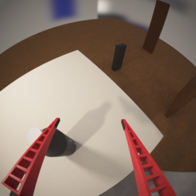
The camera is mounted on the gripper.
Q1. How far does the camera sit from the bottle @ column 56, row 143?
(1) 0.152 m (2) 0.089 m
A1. 1

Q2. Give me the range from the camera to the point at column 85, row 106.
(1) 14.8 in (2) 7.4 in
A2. 1

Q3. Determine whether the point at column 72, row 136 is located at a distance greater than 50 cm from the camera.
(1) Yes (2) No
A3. 2

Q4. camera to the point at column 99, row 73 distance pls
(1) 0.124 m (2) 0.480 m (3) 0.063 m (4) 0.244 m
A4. 2

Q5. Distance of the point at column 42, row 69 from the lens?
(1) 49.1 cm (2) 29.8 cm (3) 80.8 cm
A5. 1

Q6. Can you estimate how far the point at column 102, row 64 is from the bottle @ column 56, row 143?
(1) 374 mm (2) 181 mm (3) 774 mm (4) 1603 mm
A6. 4

